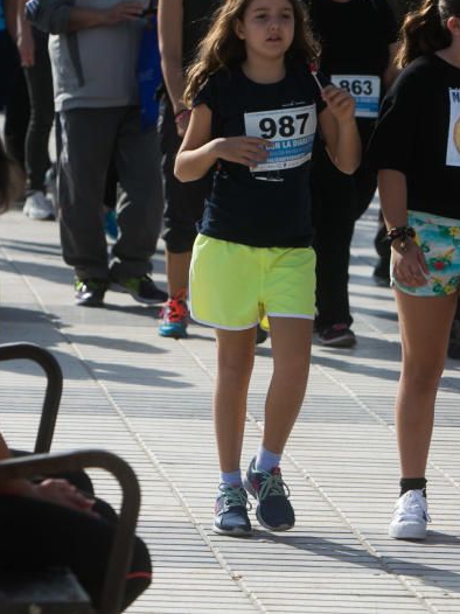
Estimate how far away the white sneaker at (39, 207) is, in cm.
1755.2
